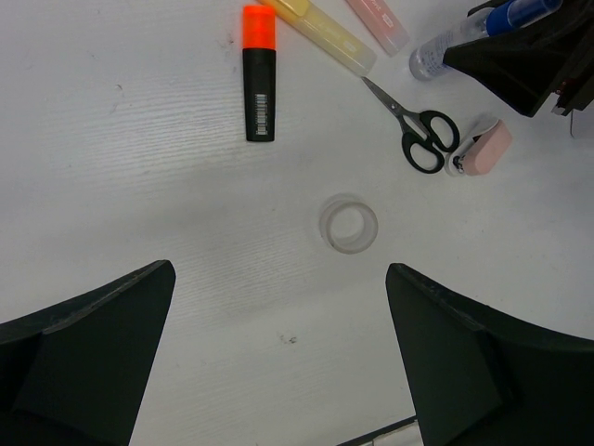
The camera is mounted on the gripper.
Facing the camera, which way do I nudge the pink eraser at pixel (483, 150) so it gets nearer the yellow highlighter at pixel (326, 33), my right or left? Right
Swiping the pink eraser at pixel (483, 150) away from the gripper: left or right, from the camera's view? Right
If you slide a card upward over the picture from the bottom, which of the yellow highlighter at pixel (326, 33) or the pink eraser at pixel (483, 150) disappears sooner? The pink eraser
